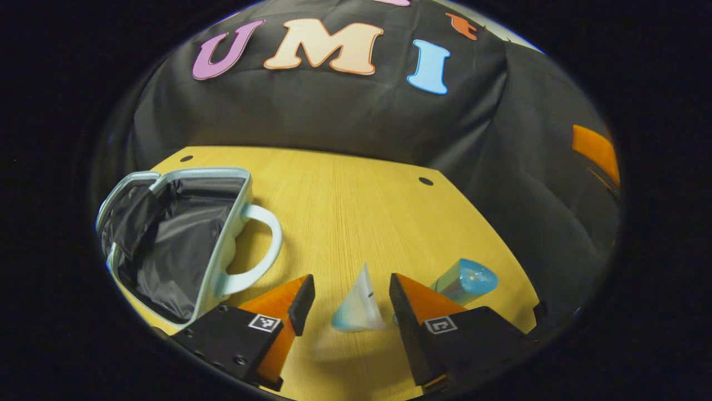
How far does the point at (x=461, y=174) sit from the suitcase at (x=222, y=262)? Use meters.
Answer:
About 0.811 m.
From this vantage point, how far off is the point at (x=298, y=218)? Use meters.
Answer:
About 0.308 m.
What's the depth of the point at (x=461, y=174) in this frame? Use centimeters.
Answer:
About 65.3 cm.
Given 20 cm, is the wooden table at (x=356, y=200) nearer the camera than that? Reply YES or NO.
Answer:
NO.
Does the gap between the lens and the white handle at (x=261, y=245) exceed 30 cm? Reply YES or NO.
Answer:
NO.
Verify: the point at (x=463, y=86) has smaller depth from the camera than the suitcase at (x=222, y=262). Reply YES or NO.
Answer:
NO.
